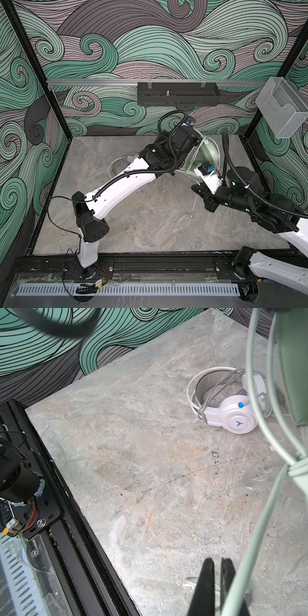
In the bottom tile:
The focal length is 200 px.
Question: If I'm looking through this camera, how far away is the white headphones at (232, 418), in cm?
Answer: 41.8 centimeters

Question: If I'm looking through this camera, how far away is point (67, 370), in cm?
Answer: 74.3 centimeters

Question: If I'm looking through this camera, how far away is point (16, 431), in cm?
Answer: 65.8 centimeters

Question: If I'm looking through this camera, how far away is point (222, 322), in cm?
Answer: 69.3 centimeters

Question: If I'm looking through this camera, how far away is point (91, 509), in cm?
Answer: 49.2 centimeters

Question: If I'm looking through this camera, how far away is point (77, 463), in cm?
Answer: 55.9 centimeters

